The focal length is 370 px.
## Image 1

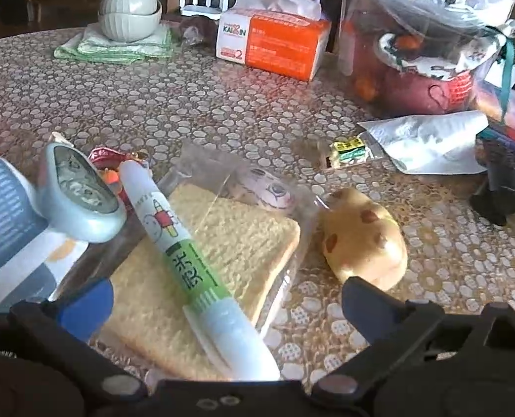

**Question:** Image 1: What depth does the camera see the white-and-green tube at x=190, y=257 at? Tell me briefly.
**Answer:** Looks like 6.6 in.

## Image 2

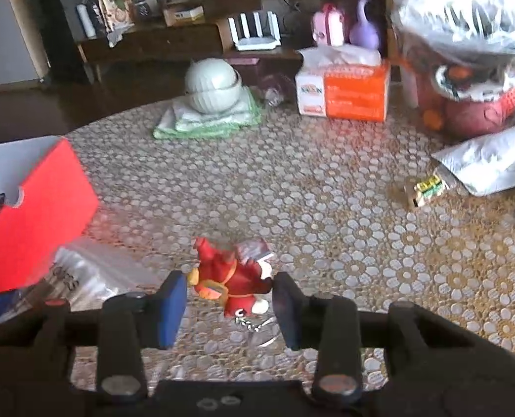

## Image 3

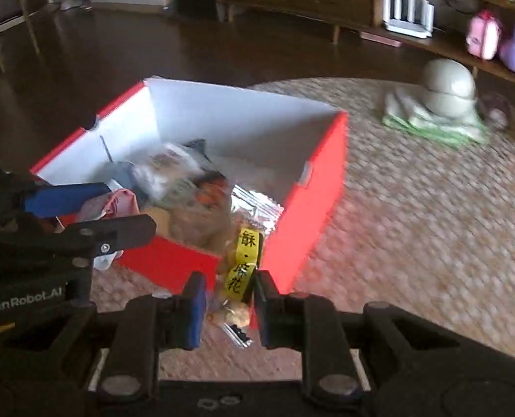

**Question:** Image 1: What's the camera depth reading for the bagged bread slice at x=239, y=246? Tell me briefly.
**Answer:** Roughly 7.6 in from the viewpoint.

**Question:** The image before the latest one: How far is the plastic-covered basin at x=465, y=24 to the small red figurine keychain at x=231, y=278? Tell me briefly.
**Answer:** 15.8 in

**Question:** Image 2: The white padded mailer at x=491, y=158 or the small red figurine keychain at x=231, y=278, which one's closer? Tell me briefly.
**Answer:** Should be the small red figurine keychain.

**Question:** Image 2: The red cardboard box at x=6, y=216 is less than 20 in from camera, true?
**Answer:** yes

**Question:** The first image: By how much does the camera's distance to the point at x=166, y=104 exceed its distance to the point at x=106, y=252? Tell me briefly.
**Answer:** 6.5 in.

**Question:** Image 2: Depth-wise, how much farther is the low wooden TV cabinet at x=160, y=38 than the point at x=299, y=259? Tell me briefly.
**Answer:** My estimate is 60.8 in.

